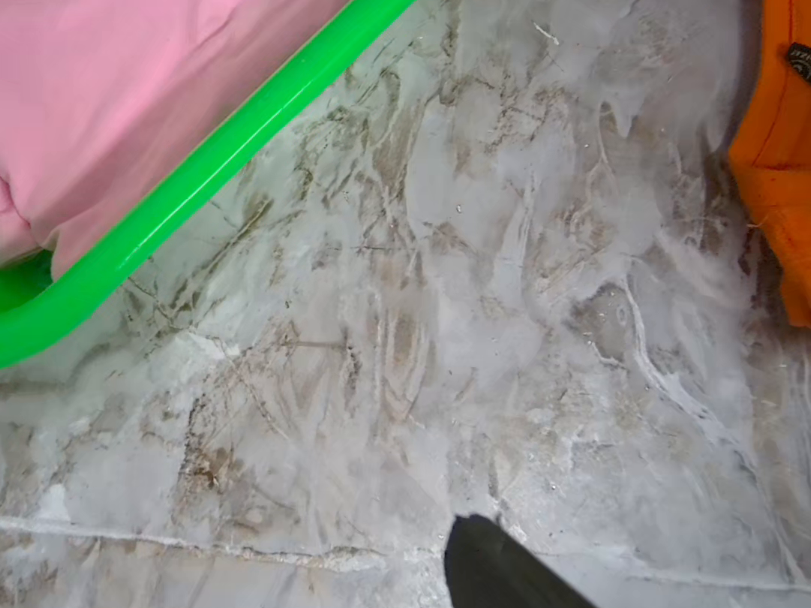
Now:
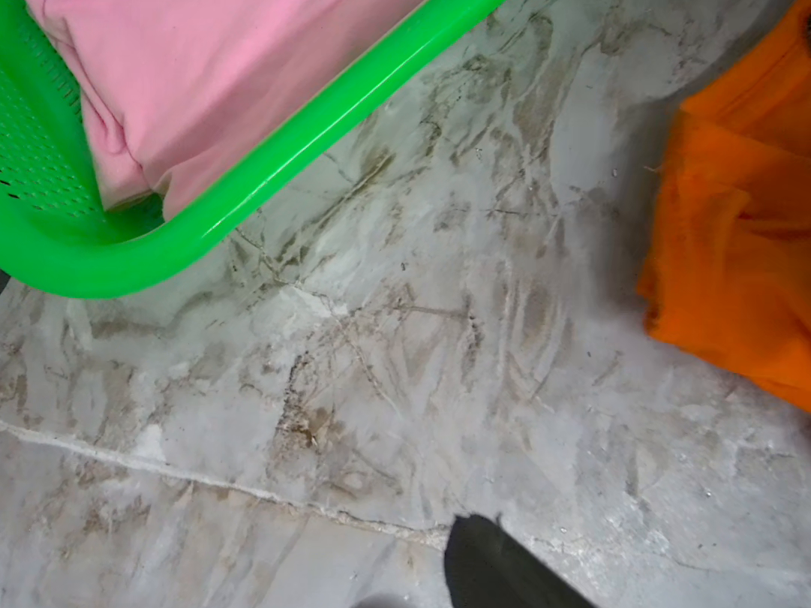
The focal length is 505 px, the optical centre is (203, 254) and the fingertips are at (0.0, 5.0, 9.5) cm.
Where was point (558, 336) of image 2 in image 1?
[423, 358]
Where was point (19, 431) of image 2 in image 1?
out of view
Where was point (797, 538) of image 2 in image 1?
[622, 516]
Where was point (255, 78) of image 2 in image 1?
[137, 134]
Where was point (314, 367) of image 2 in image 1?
[212, 409]
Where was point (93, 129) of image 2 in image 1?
out of view
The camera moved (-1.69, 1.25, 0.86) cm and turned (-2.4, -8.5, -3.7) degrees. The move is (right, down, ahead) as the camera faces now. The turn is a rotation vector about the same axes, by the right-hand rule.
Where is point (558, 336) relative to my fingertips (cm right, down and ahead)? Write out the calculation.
Match in image 1: (423, 358)
Lens distortion: small
Without the rotation = (423, 358) rotated by (2.4, 8.5, 3.7) degrees = (509, 361)
Disparity in x = 509 - 558 = -49 px
Pixels from centre = 509 - 203 = 306 px
Depth = (focal length × move right - pixels from centre × move ahead) / disparity = (505 × (-1.69) - 306 × 0.86) / (-49) = (-853.45 - 263.16) / (-49) = -1116.61 / (-49) = 22.8 cm
Right of the camera ≈ 16.0 cm
Down from the camera ≈ 3.5 cm
Offset = (right, down, depth) - fingertips = (16.0, 3.5, 22.8) - (0.0, 5.0, 9.5) = (16.0, -1.5, 13.3) cm
Between the fingers? no
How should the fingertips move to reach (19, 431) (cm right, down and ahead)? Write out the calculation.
Match in image 1: out of view, so can't triangulate
Depth by eye ≈ 27.3 cm
Right of the camera ≈ -10.0 cm
Down from the camera ≈ 9.0 cm
Offset = (right, down, depth) - fingertips = (-10.0, 9.0, 27.3) - (0.0, 5.0, 9.5) = (-10.0, 4.0, 17.8) cm
Between the fingers? no
